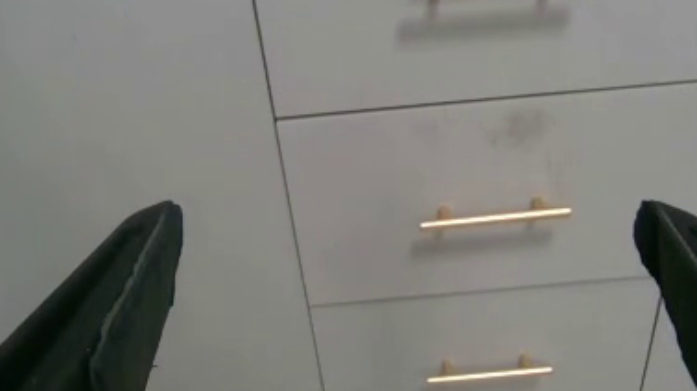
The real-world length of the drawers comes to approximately 416 mm.
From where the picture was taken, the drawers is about 614 mm away.
